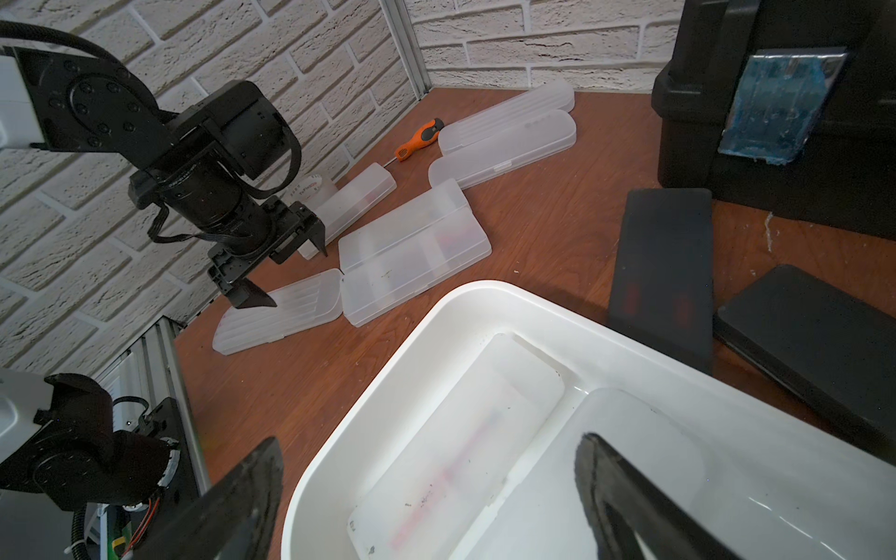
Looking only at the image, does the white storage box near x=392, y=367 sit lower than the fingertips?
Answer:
No.
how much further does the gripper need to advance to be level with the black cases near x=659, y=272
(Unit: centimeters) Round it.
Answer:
For the fingertips to be even with the black cases near x=659, y=272, the arm must advance 18 centimeters.
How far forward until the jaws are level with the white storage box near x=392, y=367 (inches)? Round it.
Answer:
The gripper's remaining advance to be level with the white storage box near x=392, y=367 is 5 inches.
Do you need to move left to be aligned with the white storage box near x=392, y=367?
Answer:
yes
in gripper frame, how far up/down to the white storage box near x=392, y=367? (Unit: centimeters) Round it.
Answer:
In gripper coordinates, the vertical correction needed to align with the white storage box near x=392, y=367 is 9 centimeters down.
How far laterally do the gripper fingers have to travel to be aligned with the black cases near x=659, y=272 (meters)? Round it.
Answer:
The lateral move that lines the hand up with the black cases near x=659, y=272 is 0.20 meters to the right.
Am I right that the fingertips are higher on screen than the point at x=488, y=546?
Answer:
Yes.
